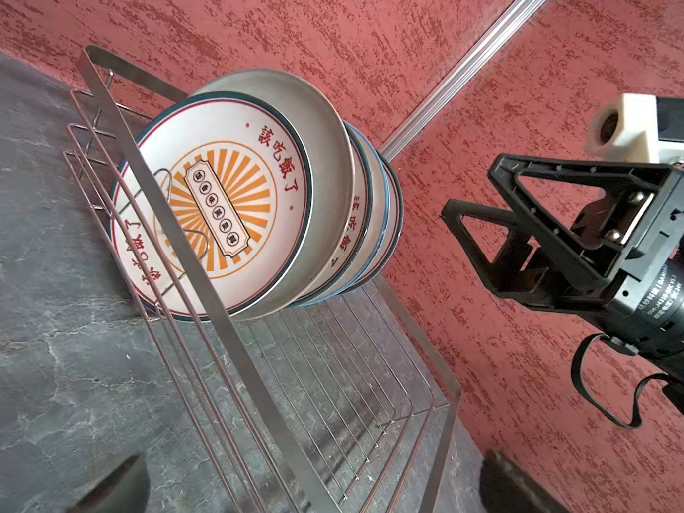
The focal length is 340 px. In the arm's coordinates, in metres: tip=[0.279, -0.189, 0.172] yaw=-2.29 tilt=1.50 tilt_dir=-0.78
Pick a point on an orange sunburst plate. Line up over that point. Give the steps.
Orange sunburst plate: at (223, 211)
Spot straight below the gripper: below the image
Offset right in the image ≈ -0.048 m
Offset up in the image ≈ 0.212 m
Image right, in the arm's axes = (cos(yaw), sin(yaw)) = (cos(-2.29), sin(-2.29)) = (-0.659, -0.752)
Image up, in the arm's axes = (-sin(yaw), cos(yaw)) = (0.752, -0.659)
Move = offset right · image right + offset up · image up = -0.048 · (-0.659, -0.752) + 0.212 · (0.752, -0.659) = (0.191, -0.104) m
Goal = tip + move = (0.279, -0.189) + (0.191, -0.104) = (0.470, -0.293) m
Length of the move = √(0.191² + (-0.104)²) = 0.217 m
Lined up already (within 0.02 m)? 0.217 ≥ 0.02, so no
